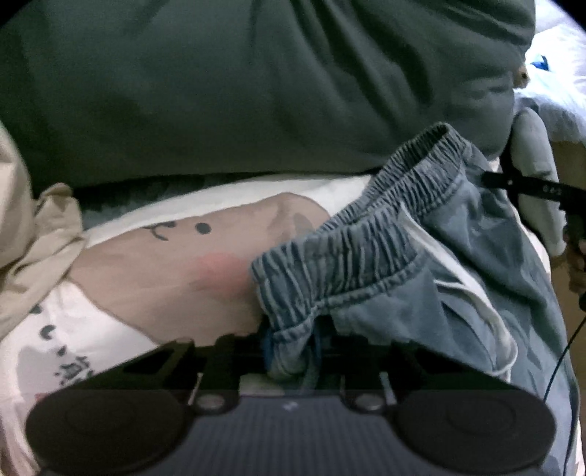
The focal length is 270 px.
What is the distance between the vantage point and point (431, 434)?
0.043 m

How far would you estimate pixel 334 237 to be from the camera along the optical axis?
129 mm

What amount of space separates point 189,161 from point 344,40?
138mm

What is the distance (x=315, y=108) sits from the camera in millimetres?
177

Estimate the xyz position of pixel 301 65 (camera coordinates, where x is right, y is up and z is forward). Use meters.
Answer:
(0.004, 0.121, 0.143)

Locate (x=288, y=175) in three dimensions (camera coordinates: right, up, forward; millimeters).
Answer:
(-5, 72, 239)

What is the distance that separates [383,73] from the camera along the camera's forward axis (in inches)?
7.11

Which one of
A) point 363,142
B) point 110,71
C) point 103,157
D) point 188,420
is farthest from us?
point 363,142

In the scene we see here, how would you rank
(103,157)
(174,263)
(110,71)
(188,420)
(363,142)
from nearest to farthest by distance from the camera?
1. (188,420)
2. (110,71)
3. (103,157)
4. (174,263)
5. (363,142)

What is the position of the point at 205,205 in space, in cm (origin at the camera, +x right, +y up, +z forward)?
(-6.5, 3.6, 19.0)

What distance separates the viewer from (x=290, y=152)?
0.204 meters

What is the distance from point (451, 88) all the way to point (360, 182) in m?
0.160

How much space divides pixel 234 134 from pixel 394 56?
0.156 m

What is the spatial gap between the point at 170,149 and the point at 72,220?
8.0 centimetres

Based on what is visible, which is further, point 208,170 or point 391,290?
point 208,170

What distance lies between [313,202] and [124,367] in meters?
0.194

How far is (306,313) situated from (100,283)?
0.120 m

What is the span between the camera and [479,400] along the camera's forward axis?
0.050 m

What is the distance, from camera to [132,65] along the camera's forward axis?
83 mm

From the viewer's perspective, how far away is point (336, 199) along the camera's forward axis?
0.247 m

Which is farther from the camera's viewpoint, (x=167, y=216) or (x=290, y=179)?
(x=290, y=179)

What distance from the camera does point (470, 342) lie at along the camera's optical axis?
15.3 centimetres

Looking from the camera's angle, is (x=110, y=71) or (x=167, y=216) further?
(x=167, y=216)
